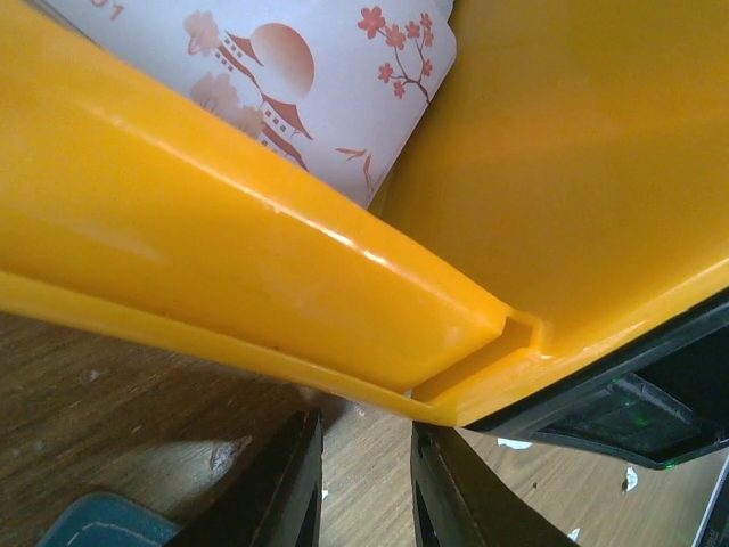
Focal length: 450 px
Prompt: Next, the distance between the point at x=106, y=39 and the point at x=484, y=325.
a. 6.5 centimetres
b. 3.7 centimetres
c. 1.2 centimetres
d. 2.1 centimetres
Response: a

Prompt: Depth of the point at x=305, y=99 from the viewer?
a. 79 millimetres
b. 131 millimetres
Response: a

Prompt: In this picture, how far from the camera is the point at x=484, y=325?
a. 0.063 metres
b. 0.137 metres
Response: a

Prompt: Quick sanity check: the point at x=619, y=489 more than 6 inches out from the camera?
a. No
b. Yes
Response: b

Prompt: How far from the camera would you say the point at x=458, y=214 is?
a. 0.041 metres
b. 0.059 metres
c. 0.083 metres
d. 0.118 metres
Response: c

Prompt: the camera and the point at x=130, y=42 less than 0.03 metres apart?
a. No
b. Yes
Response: a

